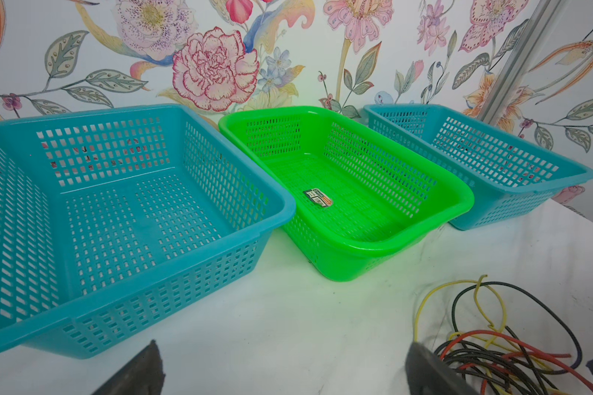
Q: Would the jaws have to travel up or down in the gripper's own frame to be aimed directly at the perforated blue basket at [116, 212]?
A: down
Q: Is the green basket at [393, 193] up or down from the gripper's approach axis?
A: down
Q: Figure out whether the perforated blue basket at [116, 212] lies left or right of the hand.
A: left
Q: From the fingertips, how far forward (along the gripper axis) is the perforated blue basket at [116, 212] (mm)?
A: 273 mm
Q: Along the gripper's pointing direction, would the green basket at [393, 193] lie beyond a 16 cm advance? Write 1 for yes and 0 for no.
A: 1
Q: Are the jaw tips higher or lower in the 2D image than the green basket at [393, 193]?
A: lower
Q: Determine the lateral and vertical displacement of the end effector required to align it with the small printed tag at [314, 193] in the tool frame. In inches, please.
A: 2.1 in right, 3.3 in down
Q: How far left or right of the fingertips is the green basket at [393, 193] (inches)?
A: 7.5 in right
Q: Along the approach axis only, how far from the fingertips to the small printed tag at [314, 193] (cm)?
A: 36.5 cm
